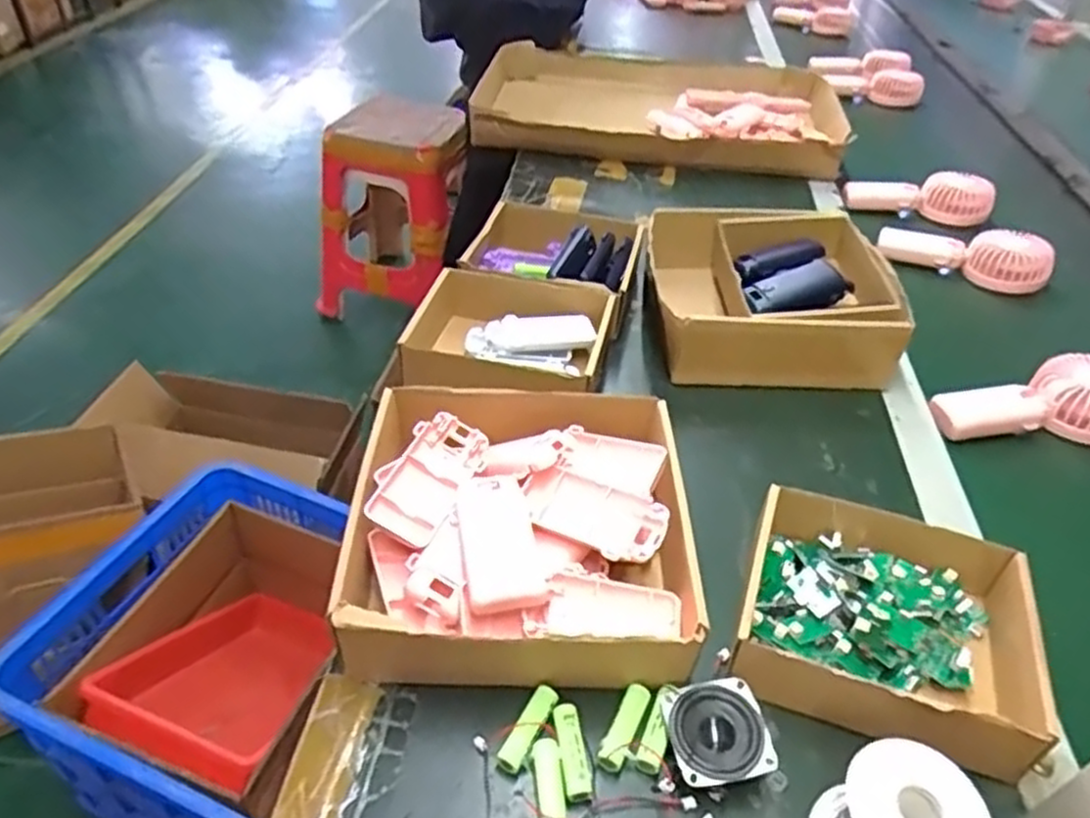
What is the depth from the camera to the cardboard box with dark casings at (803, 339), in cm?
73.2
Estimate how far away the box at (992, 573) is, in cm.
46.8
